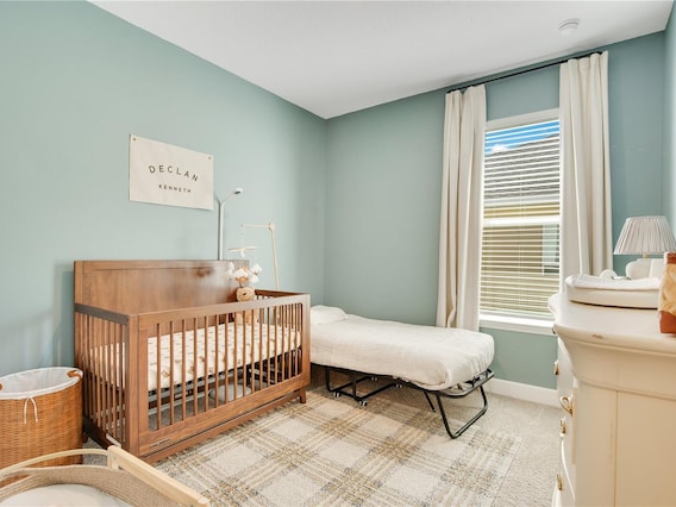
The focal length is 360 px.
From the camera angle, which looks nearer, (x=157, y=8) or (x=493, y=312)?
(x=157, y=8)

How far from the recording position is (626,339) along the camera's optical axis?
2.13ft

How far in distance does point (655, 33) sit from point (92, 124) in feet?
12.0

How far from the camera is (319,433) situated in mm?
2178

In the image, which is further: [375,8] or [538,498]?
[375,8]

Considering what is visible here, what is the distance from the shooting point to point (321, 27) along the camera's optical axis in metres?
2.38

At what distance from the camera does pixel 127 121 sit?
235 centimetres

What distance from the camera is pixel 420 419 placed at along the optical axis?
95.0 inches

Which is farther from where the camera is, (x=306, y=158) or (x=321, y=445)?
(x=306, y=158)

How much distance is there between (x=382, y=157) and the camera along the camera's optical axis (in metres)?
3.63

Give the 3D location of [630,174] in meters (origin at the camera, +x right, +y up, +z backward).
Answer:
(1.97, 0.53, -2.50)

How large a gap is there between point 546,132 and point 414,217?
4.01 ft

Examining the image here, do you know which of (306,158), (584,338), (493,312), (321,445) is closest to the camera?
(584,338)

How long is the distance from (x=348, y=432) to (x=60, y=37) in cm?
286

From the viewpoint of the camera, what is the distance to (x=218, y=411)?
2.04 metres

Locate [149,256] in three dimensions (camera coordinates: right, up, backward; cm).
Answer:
(-131, -2, -248)

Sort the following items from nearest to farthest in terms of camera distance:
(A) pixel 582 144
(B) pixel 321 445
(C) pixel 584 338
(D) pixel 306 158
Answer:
(C) pixel 584 338 < (B) pixel 321 445 < (A) pixel 582 144 < (D) pixel 306 158

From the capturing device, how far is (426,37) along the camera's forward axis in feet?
8.18

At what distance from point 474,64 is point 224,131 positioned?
2054 mm

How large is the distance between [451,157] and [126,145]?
2.47 meters

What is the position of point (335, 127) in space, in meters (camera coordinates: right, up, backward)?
(-0.04, 1.39, -4.00)

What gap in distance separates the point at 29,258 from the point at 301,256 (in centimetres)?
225

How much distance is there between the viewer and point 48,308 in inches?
79.4
